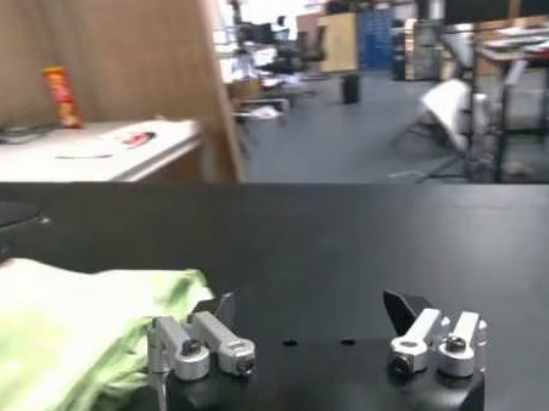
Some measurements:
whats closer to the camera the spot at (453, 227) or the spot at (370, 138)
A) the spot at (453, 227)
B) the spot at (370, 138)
A) the spot at (453, 227)
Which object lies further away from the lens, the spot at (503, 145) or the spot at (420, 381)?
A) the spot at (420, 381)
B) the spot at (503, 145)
B) the spot at (503, 145)
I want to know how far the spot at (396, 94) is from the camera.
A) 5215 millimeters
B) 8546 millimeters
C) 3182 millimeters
A) 5215 millimeters
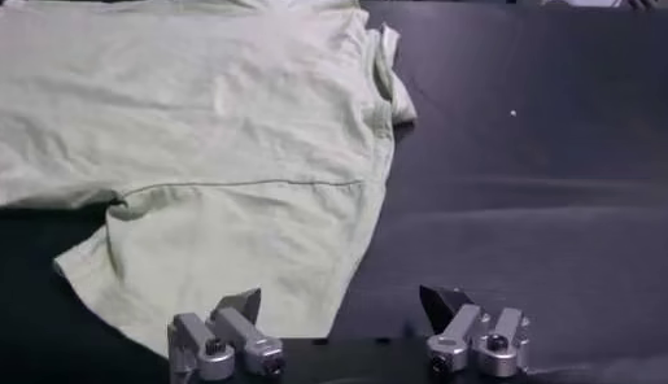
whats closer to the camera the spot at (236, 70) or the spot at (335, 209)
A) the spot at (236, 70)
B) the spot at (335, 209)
B) the spot at (335, 209)
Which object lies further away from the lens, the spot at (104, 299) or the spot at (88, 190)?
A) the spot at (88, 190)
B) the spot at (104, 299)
A) the spot at (88, 190)
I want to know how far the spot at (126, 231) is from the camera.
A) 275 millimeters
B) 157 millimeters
A) 275 millimeters
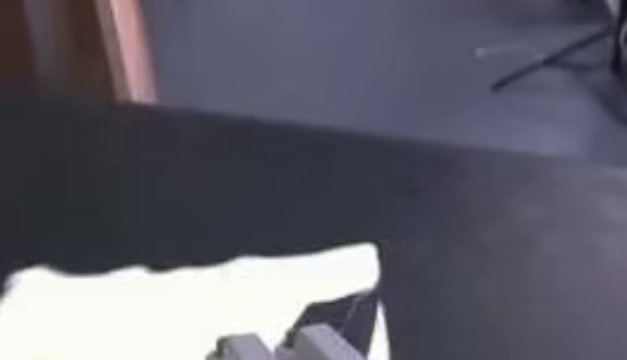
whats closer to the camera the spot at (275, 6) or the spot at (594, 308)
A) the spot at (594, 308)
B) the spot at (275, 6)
A) the spot at (594, 308)
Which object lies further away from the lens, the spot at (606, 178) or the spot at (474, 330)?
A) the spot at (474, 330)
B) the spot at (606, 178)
B) the spot at (606, 178)
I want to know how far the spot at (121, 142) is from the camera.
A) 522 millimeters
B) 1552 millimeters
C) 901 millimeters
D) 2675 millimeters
A) 522 millimeters
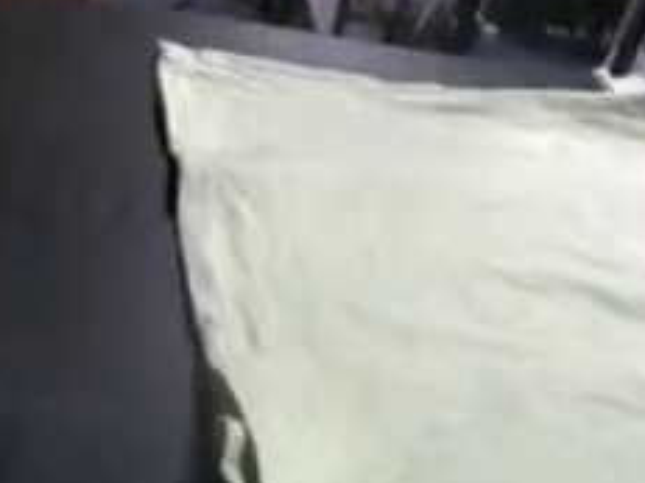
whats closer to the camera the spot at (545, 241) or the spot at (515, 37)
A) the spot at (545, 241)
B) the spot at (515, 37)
A) the spot at (545, 241)
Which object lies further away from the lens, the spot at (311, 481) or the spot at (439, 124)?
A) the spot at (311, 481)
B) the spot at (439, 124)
B) the spot at (439, 124)
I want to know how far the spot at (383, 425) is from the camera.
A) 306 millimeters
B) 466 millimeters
A) 306 millimeters
